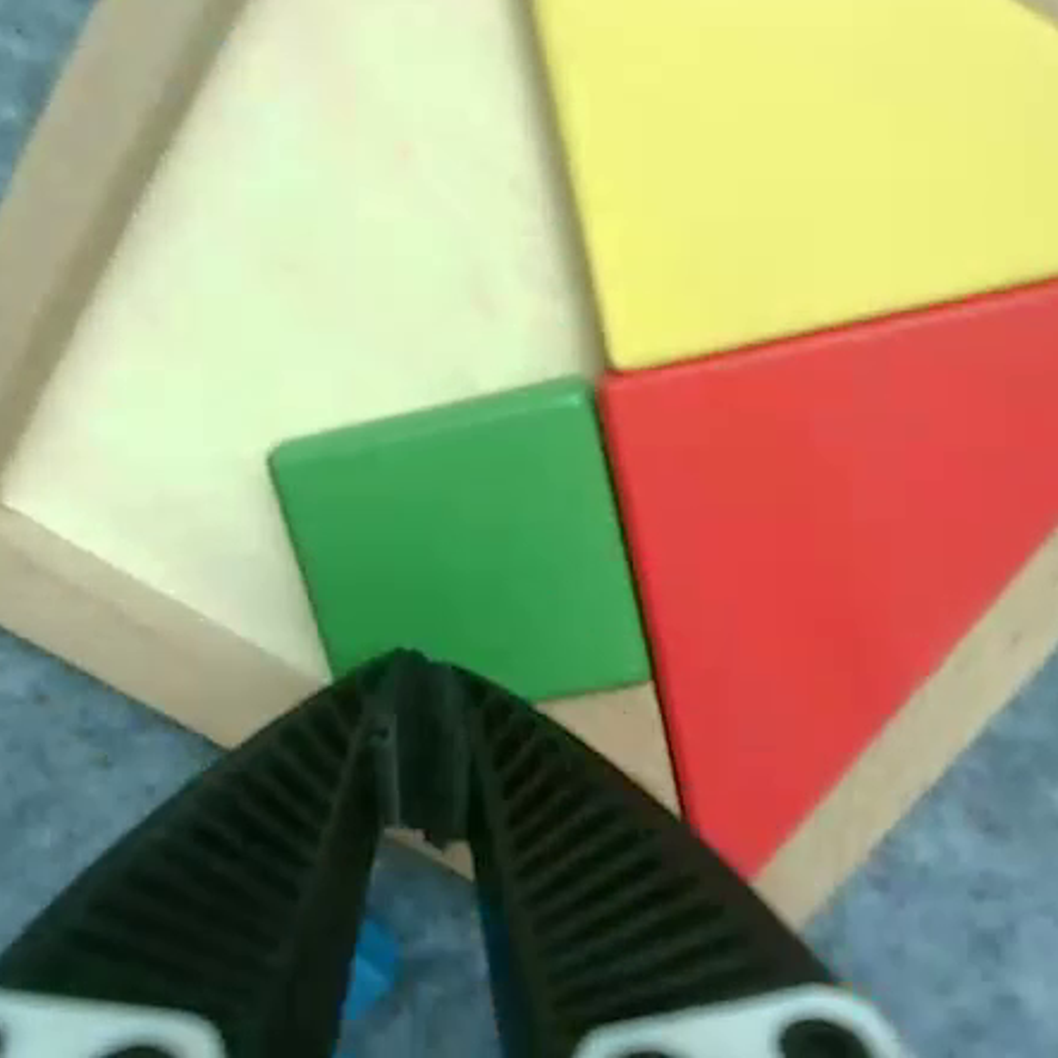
Estimate the camera's range to the red triangle seen at <877, 509>. Use inches. Round it. Just the number. Answer: 4
Does the green square seen at <464, 538> measure less than 2.4 in from side to side? Reply YES or NO. Answer: YES
